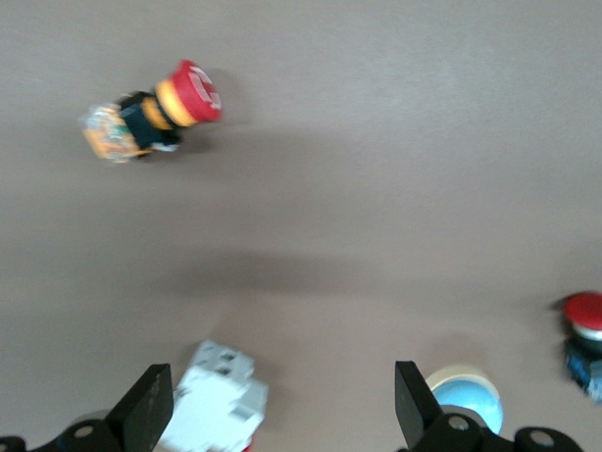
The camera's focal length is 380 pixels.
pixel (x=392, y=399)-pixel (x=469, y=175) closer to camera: pixel (x=469, y=175)
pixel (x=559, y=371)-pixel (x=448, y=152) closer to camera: pixel (x=448, y=152)
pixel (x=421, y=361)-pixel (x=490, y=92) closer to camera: pixel (x=490, y=92)
